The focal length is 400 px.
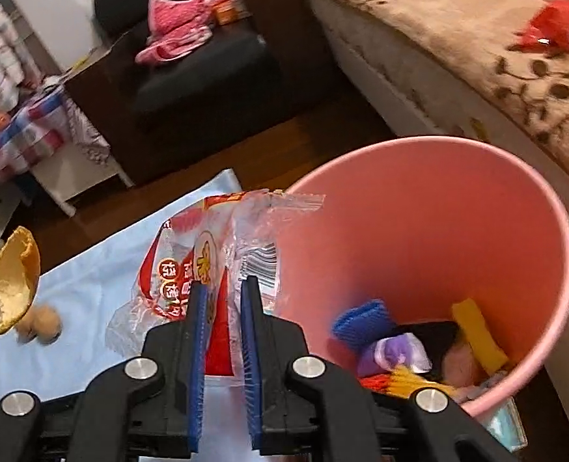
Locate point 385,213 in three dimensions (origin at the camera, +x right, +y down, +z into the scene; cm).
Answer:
(8.7, -1.4, 33.6)

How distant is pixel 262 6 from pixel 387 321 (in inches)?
44.93

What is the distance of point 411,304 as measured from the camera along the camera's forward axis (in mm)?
404

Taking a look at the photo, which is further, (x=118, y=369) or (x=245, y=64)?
(x=245, y=64)

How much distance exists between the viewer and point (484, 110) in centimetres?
42.7

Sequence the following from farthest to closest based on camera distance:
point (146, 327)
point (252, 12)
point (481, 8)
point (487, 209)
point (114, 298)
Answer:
point (252, 12)
point (481, 8)
point (114, 298)
point (487, 209)
point (146, 327)

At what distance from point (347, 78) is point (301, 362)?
1423 millimetres

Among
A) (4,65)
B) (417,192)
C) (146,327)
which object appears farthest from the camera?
(4,65)

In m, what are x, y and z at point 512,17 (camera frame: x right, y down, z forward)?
(0.294, -0.247, 0.386)

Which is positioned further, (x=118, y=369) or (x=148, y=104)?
(x=148, y=104)

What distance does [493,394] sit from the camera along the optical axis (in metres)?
0.154

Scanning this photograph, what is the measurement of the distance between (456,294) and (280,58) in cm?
113.5

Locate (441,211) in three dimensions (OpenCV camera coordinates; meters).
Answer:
(0.131, -0.014, 0.317)

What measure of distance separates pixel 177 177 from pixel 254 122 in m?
0.376

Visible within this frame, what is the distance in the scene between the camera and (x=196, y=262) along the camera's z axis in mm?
138

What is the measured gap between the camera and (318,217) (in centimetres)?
32.5

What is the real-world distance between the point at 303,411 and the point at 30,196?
245.7 centimetres

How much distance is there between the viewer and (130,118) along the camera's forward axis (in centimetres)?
135.6

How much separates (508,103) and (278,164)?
0.984 m

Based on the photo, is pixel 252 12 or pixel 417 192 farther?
pixel 252 12

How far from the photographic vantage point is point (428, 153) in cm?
29.3

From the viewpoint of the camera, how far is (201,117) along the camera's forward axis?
139.4cm

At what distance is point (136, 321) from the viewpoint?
5.49 inches
